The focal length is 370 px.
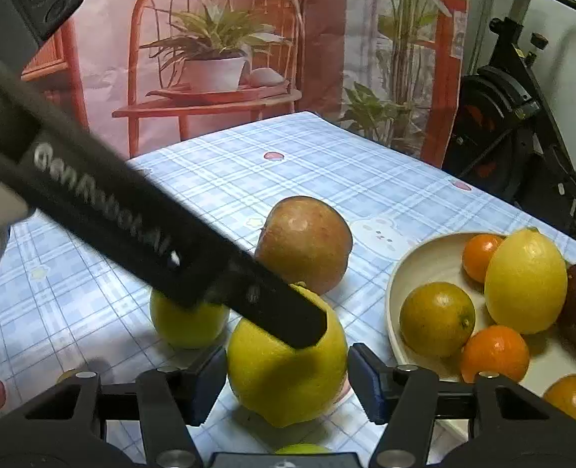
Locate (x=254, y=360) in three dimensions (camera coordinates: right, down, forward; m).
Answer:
(-0.011, 0.043, 0.123)

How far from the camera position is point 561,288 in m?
0.17

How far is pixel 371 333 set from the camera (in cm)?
21.4

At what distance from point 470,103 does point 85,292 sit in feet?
3.86

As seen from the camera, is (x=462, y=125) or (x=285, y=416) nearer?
(x=285, y=416)

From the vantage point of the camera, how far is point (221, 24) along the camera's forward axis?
0.74m

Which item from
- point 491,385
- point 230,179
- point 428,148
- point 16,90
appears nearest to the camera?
point 16,90

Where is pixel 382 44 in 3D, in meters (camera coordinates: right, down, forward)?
(0.245, -0.494, 0.865)

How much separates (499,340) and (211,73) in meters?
0.82

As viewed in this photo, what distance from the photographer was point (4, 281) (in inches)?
9.49

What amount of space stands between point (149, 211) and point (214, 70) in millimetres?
827

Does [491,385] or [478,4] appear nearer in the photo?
[491,385]

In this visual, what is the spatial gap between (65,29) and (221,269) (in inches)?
33.31

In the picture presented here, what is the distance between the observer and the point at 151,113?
80.8 centimetres

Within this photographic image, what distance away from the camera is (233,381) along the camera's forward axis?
0.417 ft

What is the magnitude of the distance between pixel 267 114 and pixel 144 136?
0.30m

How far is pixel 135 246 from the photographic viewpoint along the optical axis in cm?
7.3

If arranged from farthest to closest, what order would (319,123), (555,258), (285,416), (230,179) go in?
(319,123), (230,179), (555,258), (285,416)

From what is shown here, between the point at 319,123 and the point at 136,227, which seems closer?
the point at 136,227

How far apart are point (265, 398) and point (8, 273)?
26.1 centimetres

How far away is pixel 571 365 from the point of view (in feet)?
0.58

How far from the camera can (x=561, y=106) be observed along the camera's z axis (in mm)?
963

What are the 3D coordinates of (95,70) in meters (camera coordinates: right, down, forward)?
(-0.425, -0.372, 0.702)
